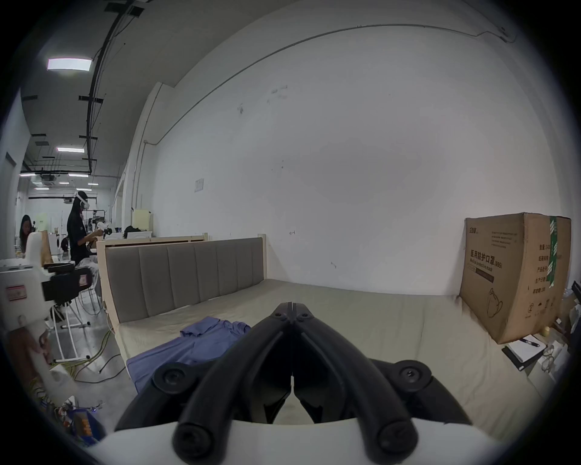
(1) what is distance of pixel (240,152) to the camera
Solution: 158 centimetres
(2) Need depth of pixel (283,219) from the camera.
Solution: 135 centimetres
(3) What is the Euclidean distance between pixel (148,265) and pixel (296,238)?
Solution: 99 centimetres
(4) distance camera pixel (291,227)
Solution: 132 centimetres
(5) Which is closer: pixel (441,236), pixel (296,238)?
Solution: pixel (441,236)
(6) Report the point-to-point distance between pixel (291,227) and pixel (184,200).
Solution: 181 centimetres
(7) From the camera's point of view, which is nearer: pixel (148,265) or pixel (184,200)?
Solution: pixel (148,265)
